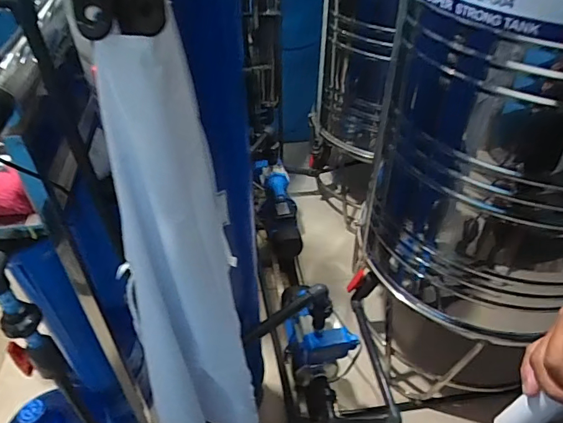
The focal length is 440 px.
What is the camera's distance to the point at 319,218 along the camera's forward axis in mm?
2131

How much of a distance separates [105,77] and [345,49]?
1.333m

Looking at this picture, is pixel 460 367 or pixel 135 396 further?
pixel 460 367

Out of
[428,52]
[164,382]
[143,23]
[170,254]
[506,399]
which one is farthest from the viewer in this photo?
[506,399]

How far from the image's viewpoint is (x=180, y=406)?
0.840 meters

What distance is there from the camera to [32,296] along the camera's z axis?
801 mm

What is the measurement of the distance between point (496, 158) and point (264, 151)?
2.964 ft

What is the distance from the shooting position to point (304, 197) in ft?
7.246

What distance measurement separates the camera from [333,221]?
6.997ft

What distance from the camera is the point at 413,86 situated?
3.336ft

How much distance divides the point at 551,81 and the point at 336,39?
0.949 metres

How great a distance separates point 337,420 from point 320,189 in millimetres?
1255

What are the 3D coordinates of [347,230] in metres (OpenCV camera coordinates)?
(0.319, 0.092, 2.098)

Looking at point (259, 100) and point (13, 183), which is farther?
point (259, 100)

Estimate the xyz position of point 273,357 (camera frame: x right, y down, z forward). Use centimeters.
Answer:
(-2.7, 49.0, 146.6)

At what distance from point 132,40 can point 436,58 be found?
2.467 ft

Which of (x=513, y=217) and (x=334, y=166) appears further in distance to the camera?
(x=334, y=166)

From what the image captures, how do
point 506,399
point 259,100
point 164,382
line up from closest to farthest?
point 164,382 < point 506,399 < point 259,100

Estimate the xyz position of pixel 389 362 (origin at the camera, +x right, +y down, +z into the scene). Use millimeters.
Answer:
(378, 527, 1526)

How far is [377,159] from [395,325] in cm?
66.3

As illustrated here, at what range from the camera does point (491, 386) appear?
4.459 ft

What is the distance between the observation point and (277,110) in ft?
6.512

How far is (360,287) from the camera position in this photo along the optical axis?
1.519 meters
